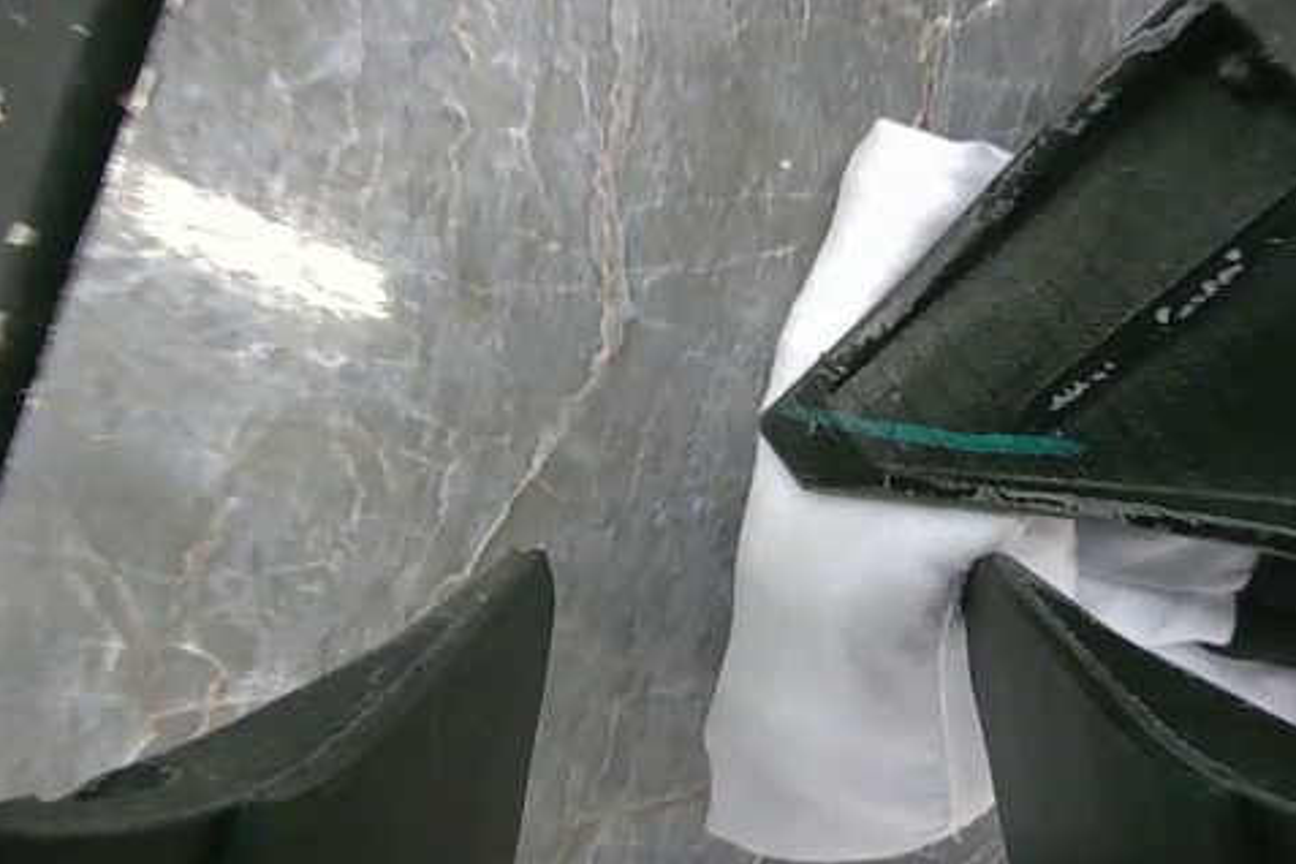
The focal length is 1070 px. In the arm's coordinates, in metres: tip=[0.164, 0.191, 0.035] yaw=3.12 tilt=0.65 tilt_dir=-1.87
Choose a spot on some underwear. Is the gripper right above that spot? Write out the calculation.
Underwear: at (843, 650)
Spot straight below the gripper: (750, 572)
Offset right in the image ≈ 0.011 m
Offset up in the image ≈ -0.009 m
Image right, in the arm's axes = (cos(yaw), sin(yaw)) = (cos(3.12), sin(3.12)) = (-1.000, 0.022)
Image up, in the arm's axes = (-sin(yaw), cos(yaw)) = (-0.022, -1.000)
Move = offset right · image right + offset up · image up = 0.011 · (-1.000, 0.022) + (-0.009) · (-0.022, -1.000) = (-0.011, 0.009) m
Goal = tip + move = (0.164, 0.191) + (-0.011, 0.009) = (0.153, 0.200) m
Distance to move = √((-0.011)² + 0.009²) = 0.014 m
Lined up (within 0.02 m)? 0.014 < 0.02, so yes
